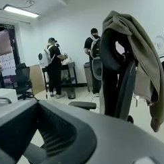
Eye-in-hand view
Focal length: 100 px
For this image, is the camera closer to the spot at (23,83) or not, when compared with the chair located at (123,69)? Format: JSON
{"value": false}
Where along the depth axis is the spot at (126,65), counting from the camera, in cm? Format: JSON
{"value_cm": 32.8}
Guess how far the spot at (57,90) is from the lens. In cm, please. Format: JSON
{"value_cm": 283.6}
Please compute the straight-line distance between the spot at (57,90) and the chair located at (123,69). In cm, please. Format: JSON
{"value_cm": 264.2}
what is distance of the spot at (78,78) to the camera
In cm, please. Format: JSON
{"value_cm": 325.4}
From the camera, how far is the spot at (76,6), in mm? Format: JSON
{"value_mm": 2601}
